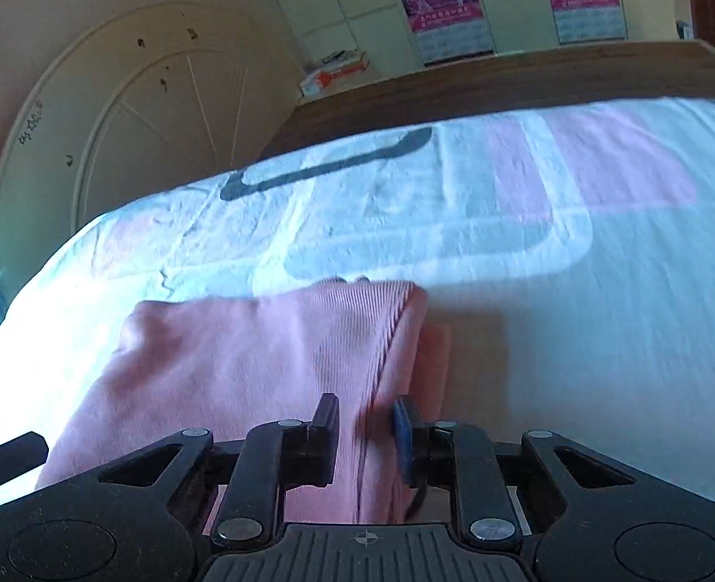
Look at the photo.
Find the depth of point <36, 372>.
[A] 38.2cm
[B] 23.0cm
A
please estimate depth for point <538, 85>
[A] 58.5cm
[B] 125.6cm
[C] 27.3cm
B
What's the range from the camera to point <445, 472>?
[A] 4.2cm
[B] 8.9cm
B
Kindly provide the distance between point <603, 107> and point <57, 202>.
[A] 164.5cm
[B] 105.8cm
B
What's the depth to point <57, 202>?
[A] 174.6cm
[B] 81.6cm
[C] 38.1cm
B
